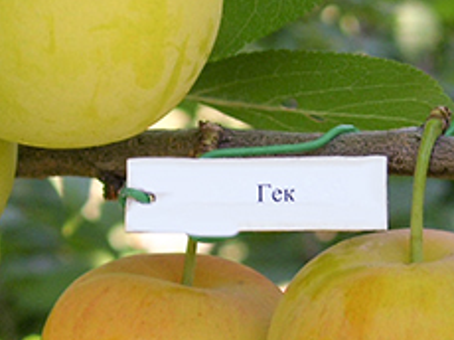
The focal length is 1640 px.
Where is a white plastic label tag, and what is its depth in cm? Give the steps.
Position in the image: (257, 194)
Edge pixels: (127, 198), (385, 192)
Size in the image = √((385 − 127)² + (198 − 192)²) = 258 px
True size ≈ 3.5 cm
Depth = focal length × true size ÷ size in the image = 1640 × 3.5 ÷ 258 = 22.2 cm
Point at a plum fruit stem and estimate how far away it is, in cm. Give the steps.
Position in the image: (423, 180)
Edge pixels: (411, 261), (435, 109)
Size in the image = √((435 − 411)² + (261 − 109)²) = 154 px
True size ≈ 2.2 cm
Depth = focal length × true size ÷ size in the image = 1640 × 2.2 ÷ 154 = 23.4 cm
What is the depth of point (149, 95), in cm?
22.1
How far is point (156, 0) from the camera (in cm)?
21.4
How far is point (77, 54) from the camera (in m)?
0.213
